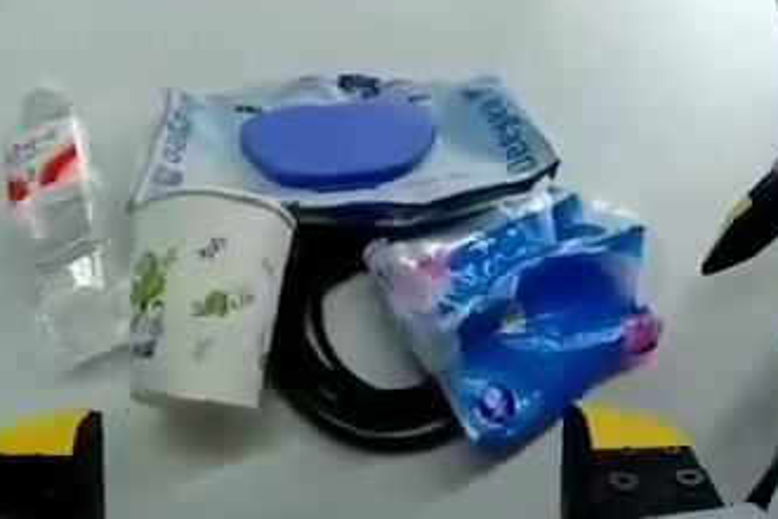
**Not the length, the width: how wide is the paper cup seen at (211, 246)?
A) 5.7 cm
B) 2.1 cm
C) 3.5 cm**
A

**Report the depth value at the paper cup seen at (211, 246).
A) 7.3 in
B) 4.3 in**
A

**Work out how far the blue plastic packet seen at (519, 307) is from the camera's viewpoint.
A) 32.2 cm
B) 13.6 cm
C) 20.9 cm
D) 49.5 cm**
C

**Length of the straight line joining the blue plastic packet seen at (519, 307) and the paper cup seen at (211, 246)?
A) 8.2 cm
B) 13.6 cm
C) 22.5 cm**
B

